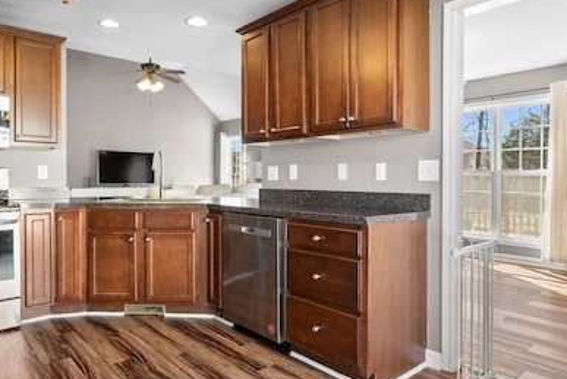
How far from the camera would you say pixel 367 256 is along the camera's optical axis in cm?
212

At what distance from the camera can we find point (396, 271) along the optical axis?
90.2 inches

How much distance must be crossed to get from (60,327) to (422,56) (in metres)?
3.04

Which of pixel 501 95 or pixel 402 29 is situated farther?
pixel 501 95

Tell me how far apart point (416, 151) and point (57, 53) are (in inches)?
119

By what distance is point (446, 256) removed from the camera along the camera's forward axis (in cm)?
243

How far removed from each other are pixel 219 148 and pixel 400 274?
6.81m

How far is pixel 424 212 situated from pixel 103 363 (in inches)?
80.6

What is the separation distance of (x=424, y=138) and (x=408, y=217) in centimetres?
51

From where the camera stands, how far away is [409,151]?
8.60ft

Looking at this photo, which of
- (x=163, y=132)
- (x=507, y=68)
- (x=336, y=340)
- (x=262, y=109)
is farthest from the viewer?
(x=163, y=132)

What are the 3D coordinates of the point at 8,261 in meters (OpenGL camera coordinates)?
(-1.99, -0.52, -2.94)

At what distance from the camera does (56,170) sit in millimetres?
3684

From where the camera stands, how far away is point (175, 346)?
8.79 ft

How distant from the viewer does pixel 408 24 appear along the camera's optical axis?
2.33 m

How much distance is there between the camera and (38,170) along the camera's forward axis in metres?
3.58

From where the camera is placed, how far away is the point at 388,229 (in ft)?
7.33

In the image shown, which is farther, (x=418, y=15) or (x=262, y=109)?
(x=262, y=109)

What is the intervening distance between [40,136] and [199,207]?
1.51 metres

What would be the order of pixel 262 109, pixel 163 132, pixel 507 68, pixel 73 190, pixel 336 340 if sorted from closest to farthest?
pixel 336 340 < pixel 262 109 < pixel 507 68 < pixel 73 190 < pixel 163 132

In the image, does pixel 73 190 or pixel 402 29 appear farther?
pixel 73 190

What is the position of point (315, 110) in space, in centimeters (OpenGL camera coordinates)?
(20, 51, -273)

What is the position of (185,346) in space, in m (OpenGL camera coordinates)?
(-0.63, -1.00, -2.68)
